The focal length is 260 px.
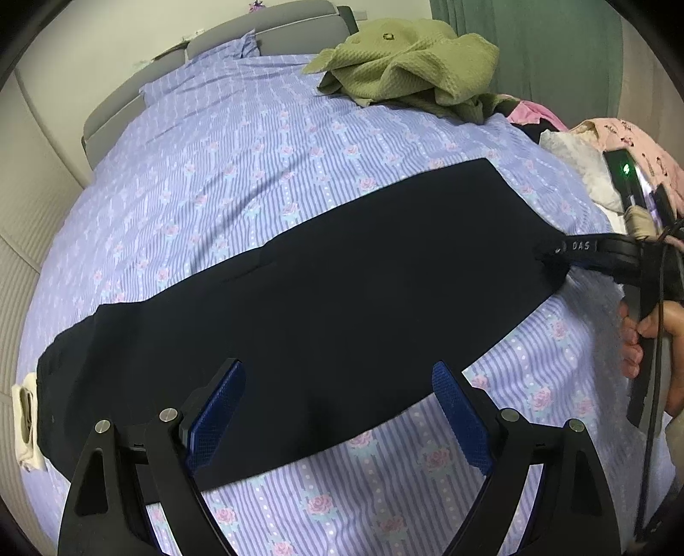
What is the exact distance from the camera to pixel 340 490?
15.8cm

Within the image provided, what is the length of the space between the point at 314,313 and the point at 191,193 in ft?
1.101

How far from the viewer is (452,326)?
0.671ft

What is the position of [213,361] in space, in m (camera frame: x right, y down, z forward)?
(-0.118, 0.067, 0.221)

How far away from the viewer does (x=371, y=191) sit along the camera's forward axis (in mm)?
298

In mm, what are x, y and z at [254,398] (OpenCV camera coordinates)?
(-71, 92, 202)

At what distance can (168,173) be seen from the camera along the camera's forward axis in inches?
17.54

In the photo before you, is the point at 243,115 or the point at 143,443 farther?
the point at 243,115

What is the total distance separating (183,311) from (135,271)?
0.527ft

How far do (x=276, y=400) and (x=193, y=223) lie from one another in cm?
28.5

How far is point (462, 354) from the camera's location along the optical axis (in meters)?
0.193

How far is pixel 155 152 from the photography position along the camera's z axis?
59.3 cm

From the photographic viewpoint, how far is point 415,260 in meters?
0.236

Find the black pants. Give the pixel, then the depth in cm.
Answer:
(325, 308), 23.0 cm

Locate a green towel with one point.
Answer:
(411,56)

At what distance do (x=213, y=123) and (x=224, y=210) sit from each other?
1.550 feet

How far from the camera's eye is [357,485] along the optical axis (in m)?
0.159

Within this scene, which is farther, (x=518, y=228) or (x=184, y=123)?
(x=184, y=123)

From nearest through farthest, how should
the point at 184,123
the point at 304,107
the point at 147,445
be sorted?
1. the point at 147,445
2. the point at 304,107
3. the point at 184,123
